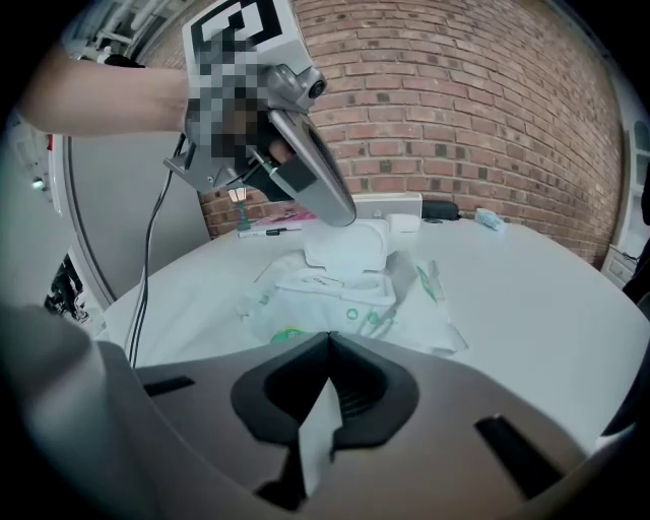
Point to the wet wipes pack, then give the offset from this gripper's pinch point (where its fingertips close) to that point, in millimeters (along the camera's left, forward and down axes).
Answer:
(335, 306), offset (-11, -3, -20)

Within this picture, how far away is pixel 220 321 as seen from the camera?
5.81 inches

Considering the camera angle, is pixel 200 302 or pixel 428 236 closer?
pixel 200 302

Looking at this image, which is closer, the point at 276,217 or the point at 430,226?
the point at 430,226

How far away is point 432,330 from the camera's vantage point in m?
0.08

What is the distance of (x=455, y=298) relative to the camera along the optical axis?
0.462ft

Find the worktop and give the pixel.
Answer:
(528, 296)

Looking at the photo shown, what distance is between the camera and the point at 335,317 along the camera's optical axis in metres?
0.10

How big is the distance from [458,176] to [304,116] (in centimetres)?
57.1

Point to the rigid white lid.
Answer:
(350, 247)

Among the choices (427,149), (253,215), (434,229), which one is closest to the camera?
(434,229)

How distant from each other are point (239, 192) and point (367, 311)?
0.58 metres

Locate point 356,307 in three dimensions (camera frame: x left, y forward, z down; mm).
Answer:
(-19, 101, 33)

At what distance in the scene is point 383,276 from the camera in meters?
0.13

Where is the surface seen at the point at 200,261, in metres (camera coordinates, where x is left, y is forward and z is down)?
(0.318, 0.314, 0.007)

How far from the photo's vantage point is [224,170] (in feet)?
0.31

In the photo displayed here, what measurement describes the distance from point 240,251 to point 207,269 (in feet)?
0.29

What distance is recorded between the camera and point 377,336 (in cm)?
8.7

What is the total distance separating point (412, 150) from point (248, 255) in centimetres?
56.5

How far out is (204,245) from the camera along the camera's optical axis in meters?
0.43
